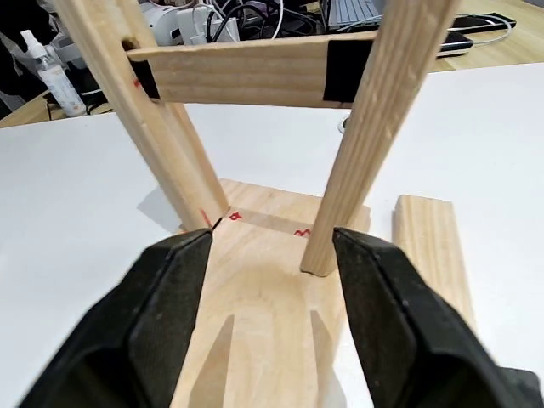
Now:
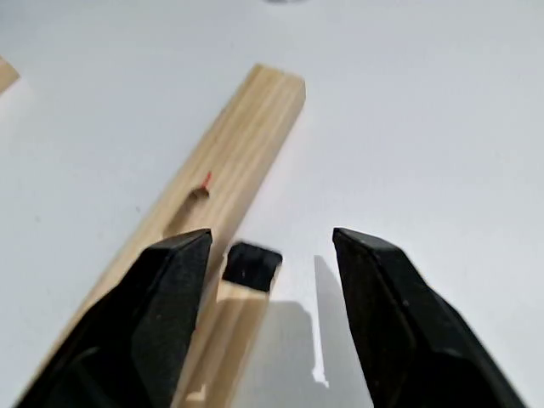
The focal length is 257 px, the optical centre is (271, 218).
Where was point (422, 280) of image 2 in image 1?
on the gripper
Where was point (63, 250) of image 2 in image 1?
[303, 394]
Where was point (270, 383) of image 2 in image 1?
out of view
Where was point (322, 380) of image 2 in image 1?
out of view
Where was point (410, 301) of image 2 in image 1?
on the gripper
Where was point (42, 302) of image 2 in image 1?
out of view
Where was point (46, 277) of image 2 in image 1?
out of view
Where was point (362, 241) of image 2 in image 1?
on the gripper
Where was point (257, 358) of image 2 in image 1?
out of view
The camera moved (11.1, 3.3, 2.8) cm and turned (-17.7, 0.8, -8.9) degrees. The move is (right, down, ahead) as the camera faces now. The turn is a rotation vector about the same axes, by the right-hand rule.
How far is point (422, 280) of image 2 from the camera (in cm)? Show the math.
Match in image 1: it moves with the camera, so can't triangulate
Depth ≈ 6.2 cm
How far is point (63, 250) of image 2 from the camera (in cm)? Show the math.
Match in image 1: (303, 394)
Lens distortion: small
With the camera's turn undone = (303, 394) rotated by (17.7, -0.8, 8.9) degrees = (277, 297)
Parallax in x = 277 - 63 = 214 px
Pixels from centre = 277 - 271 = 6 px
Depth = (focal length * move right - pixels from centre * move ahead) / parallax = (257 * 11.1 - 6 * 2.8) / 214 = (2852.7 - 16.8) / 214 = 2835.9 / 214 = 13.3 cm
